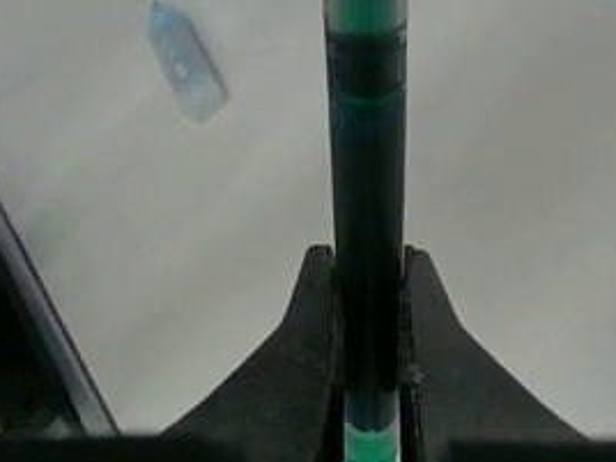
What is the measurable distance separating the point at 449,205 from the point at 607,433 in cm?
11.5

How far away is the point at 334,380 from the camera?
0.096 m

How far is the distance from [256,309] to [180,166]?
105 mm

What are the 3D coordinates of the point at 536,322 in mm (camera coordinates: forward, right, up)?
(334, 86, -34)

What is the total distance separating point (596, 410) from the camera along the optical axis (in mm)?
310

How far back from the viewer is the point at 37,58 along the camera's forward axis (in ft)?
1.947

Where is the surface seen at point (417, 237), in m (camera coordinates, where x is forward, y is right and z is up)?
(0.379, 0.047, -0.003)

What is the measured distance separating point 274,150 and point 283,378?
0.353 metres

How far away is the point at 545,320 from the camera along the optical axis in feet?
1.093

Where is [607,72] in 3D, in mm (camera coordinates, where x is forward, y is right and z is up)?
(361, 125, 66)

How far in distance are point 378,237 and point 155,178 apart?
1.233 feet

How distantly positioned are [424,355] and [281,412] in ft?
0.068

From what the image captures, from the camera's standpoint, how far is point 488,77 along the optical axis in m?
0.393

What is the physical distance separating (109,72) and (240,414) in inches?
19.11

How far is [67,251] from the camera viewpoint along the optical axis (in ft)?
1.619

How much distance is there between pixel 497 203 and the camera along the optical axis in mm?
364

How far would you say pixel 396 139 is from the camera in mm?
109

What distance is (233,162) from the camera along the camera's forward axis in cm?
45.7
